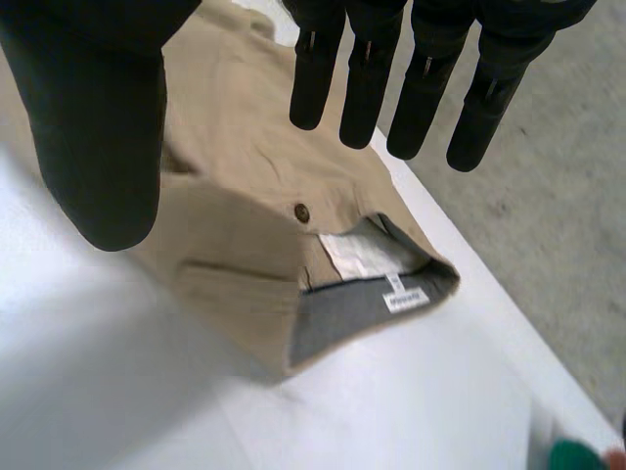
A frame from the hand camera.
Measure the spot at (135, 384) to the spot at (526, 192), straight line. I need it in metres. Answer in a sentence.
As the crow flies, the spot at (135, 384) to the spot at (526, 192) is 0.592 m.

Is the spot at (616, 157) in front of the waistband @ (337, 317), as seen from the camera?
no

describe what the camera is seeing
Black robotic fingers hang over a tan garment with a grey inner band and white labels, lying on a white surface beside a grey floor.

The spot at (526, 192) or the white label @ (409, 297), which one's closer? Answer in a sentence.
Out of the white label @ (409, 297) and the spot at (526, 192), closest to the camera is the white label @ (409, 297).

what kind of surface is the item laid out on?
A smooth white tabletop

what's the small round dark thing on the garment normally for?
It's a button, used to fasten the garment closed.

